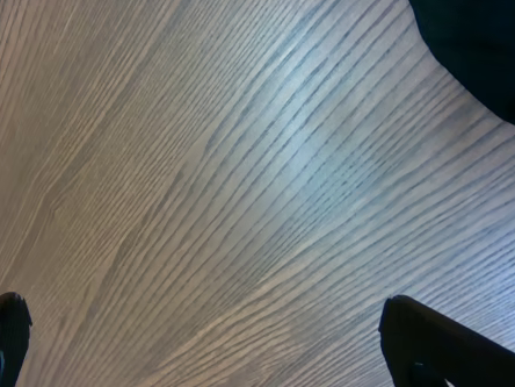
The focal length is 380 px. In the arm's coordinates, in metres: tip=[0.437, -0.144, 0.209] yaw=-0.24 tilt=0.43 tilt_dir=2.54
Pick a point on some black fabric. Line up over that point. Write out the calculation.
Black fabric: at (498, 15)
Spot straight below the gripper: (316, 150)
Gap right in the picture: about 0.096 m
Gap up in the picture: about 0.090 m
Picture right, in the arm's axes = (cos(yaw), sin(yaw)) = (cos(-0.24), sin(-0.24)) = (0.971, -0.238)
Picture up, in the arm's axes = (-sin(yaw), cos(yaw)) = (0.238, 0.971)
Move = gap right * picture right + gap up * picture up = 0.096 * (0.971, -0.238) + 0.090 * (0.238, 0.971) = (0.115, 0.065) m
New position = tip + move = (0.437, -0.144) + (0.115, 0.065) = (0.552, -0.079) m
Distance to move = sqrt(0.115^2 + 0.065^2) = 0.132 m
Lined up before the move (within 0.02 m)? 0.132 >= 0.02, so no
